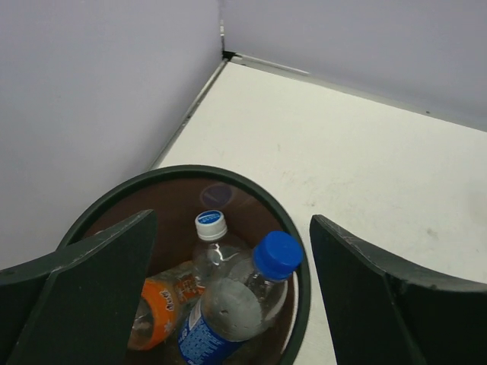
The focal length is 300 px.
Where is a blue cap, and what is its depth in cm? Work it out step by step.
Position in the image: (278, 255)
Endpoints: (262, 273), (293, 238)
Size in the image = √((293 - 262)² + (273 - 238)²) = 47 px
True size ≈ 3.3 cm
Distance = focal length · true size / size in the image = 300 · 3.3 / 47 = 21.1 cm
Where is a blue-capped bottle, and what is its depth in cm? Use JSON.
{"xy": [240, 303], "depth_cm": 22.5}
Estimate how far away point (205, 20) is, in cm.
61.7
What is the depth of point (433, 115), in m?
0.614
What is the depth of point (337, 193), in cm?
52.2
